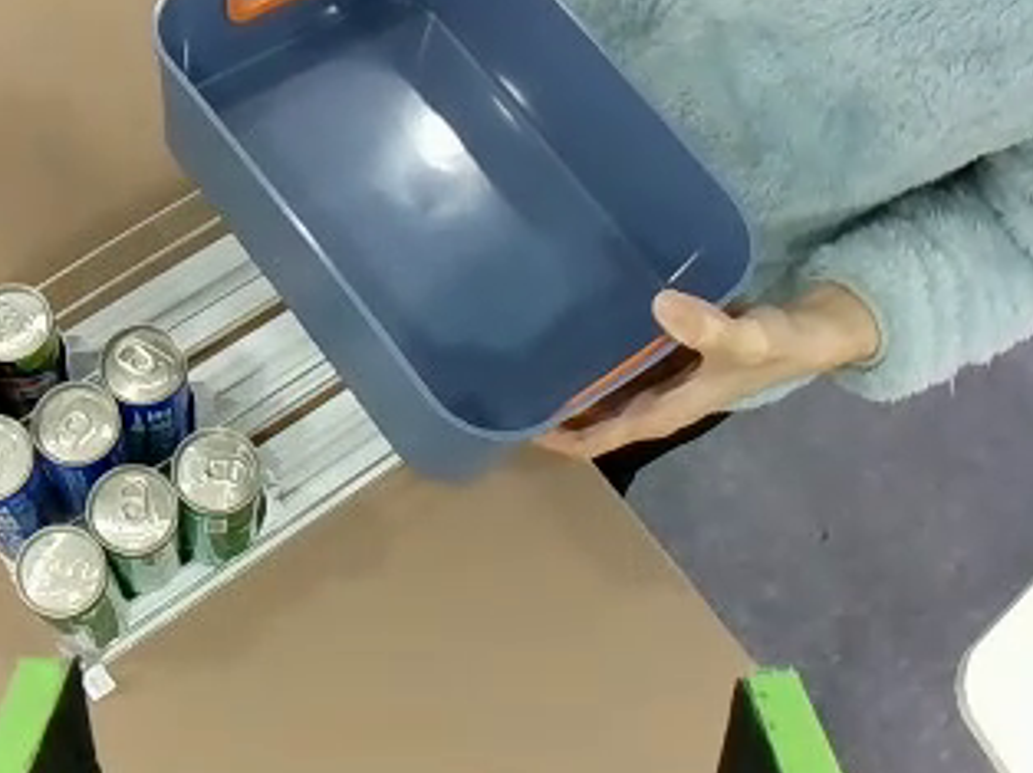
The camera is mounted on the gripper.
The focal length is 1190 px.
<question>Ignore everything else; how wide is the dark Pepsi can seen at (77, 416)?</question>
<answer>It's about 47 mm across.</answer>
